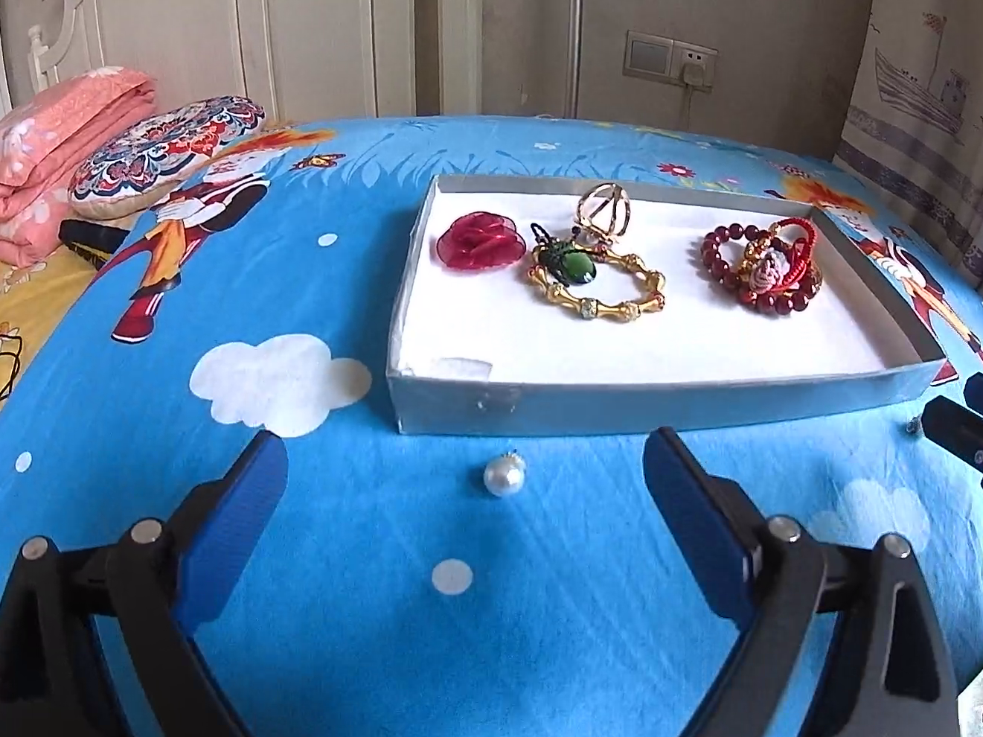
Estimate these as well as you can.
Operator: I need to know which is nearer the camera, the red flower at column 481, row 241 or the blue bedsheet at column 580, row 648. Reply in plain English.
Robot: Closer: the blue bedsheet
Operator: What's the red flower at column 481, row 241's width? Reply in plain English.
Robot: Probably around 4.5 centimetres.
